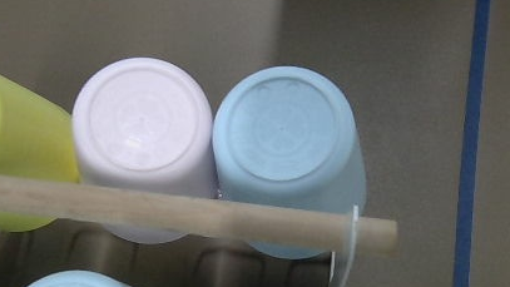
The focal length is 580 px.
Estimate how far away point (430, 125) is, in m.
0.402
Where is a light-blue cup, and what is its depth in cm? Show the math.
Location: (287, 149)
Edges: (213, 139), (357, 139)
Size in pixels = 357 - 213 = 144 px
Actual size ≈ 5.7 cm
Depth = focal length * actual size / size in pixels = 580 * 5.7 / 144 = 23.0 cm
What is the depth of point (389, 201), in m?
0.387
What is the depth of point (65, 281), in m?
0.218
